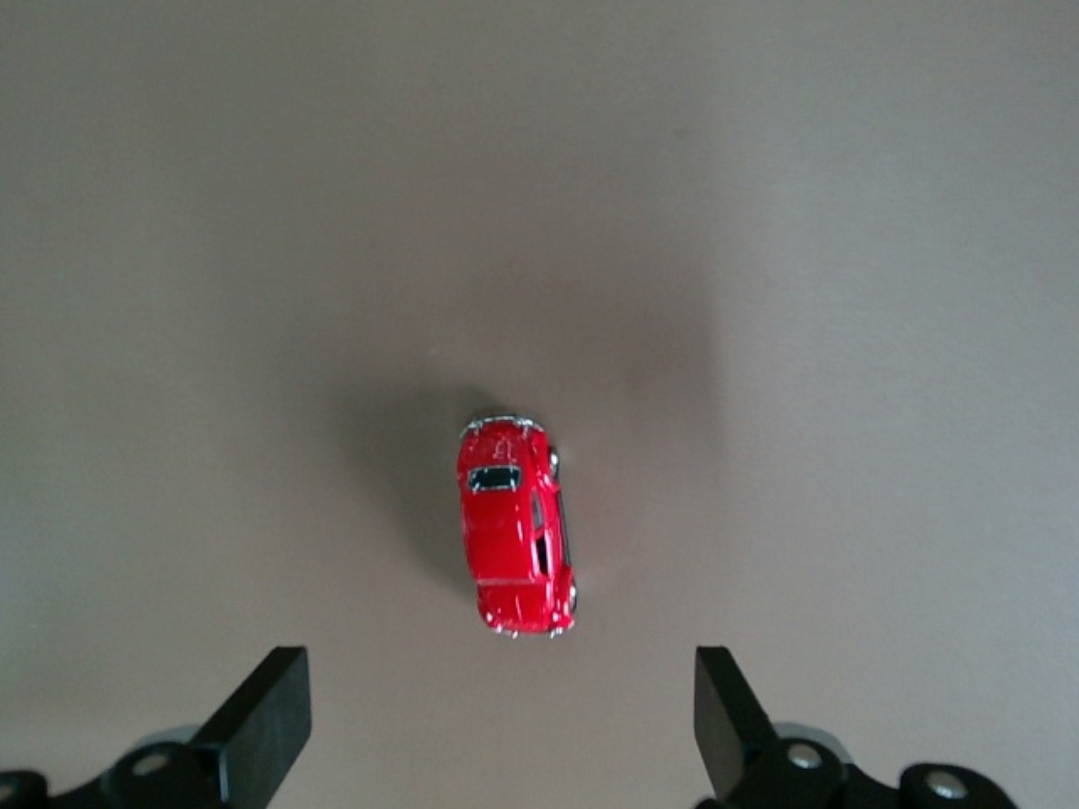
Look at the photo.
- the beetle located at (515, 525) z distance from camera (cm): 27.9
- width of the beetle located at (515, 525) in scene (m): 0.047
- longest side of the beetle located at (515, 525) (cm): 10.1
